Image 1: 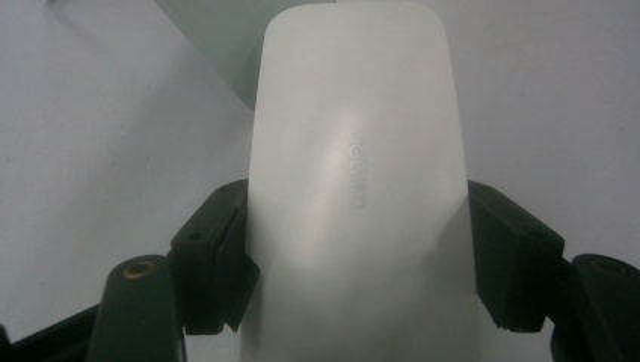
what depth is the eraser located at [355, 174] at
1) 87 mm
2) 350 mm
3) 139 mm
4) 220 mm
1
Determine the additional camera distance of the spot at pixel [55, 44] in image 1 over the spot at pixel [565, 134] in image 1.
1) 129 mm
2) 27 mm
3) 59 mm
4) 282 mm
2
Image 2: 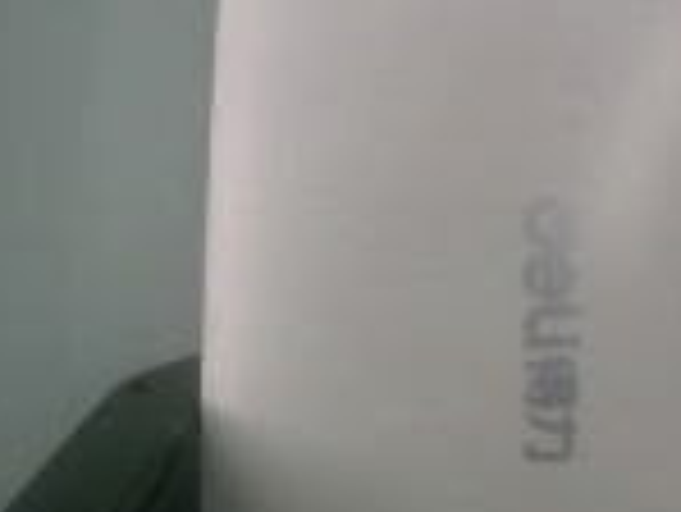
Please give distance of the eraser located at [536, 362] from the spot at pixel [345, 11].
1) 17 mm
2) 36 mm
2
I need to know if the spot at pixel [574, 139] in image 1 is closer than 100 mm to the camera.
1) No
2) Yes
1
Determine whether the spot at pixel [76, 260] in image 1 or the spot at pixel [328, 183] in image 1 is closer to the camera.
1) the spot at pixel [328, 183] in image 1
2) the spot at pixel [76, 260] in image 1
1
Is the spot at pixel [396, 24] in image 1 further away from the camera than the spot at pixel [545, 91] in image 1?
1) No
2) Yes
1
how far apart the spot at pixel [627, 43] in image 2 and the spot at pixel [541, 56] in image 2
8 mm
